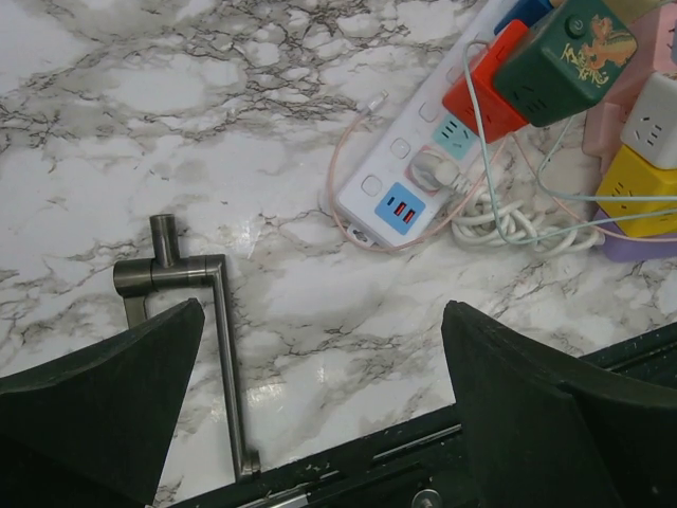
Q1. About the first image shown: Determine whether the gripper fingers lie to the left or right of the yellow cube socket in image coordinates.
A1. left

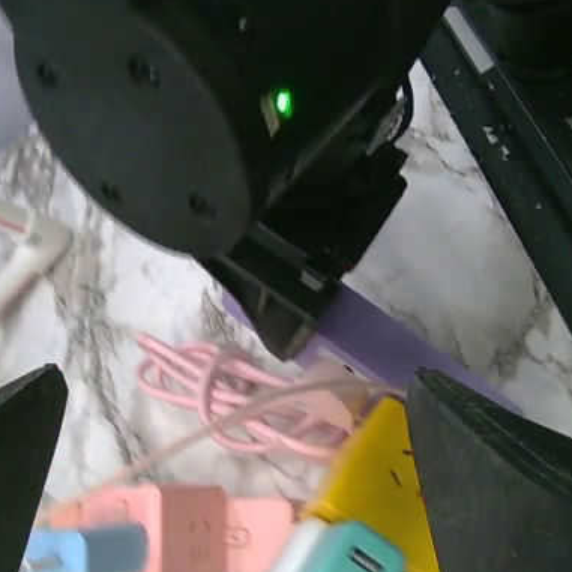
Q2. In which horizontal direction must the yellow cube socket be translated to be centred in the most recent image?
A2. left

